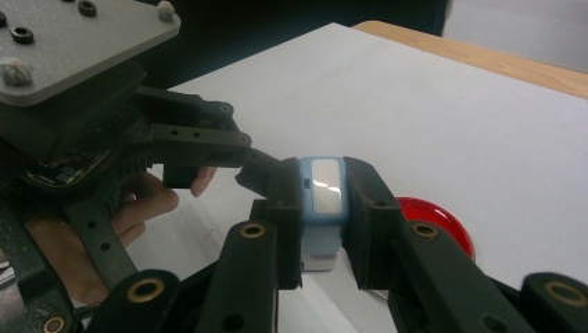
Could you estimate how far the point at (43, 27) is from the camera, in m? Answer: Approx. 0.090 metres
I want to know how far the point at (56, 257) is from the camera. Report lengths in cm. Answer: Approx. 11.3 centimetres
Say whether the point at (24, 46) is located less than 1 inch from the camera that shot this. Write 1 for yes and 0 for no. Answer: 0
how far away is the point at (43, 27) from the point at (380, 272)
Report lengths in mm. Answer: Approx. 119 millimetres
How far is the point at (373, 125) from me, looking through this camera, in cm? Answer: Approx. 32.5 centimetres
